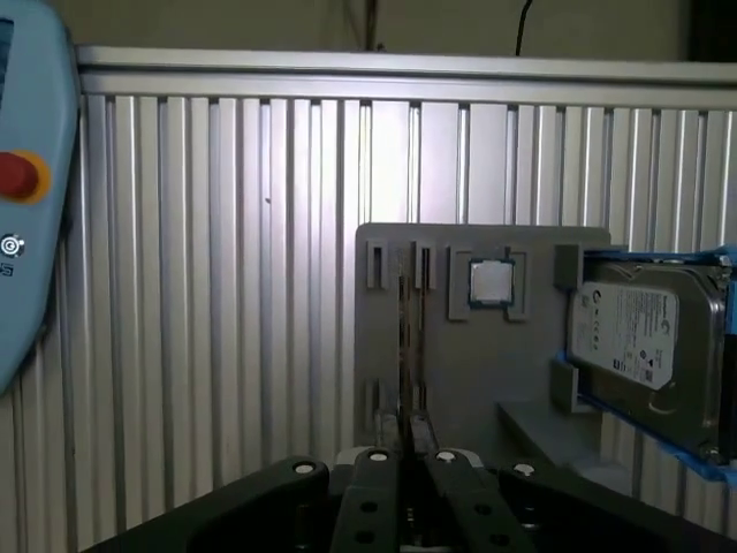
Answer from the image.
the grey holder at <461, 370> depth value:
14.4in
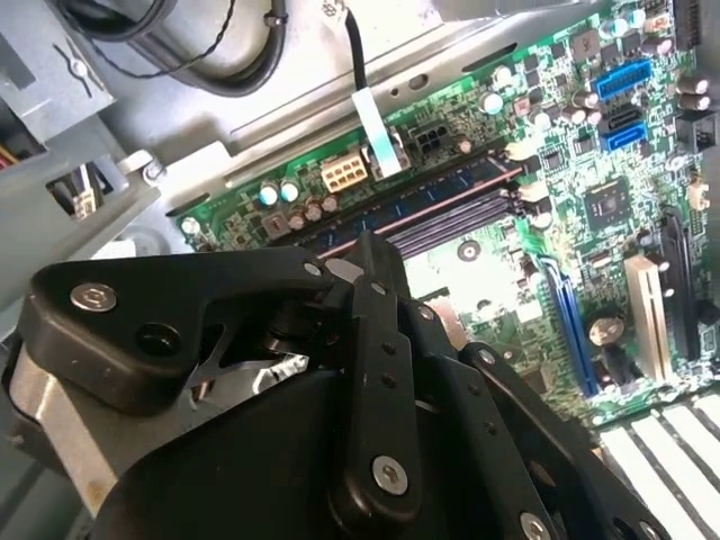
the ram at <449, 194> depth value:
7.2in
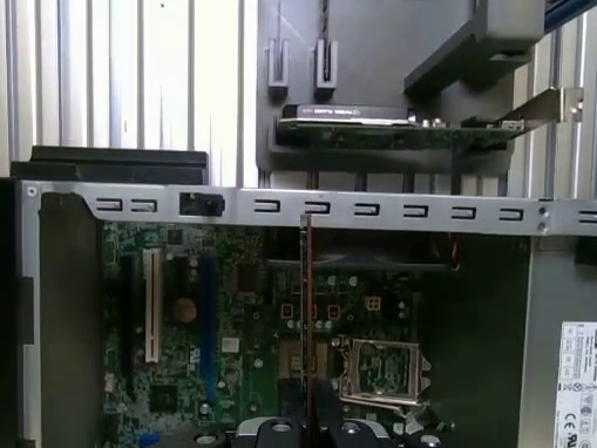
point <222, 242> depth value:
14.2in
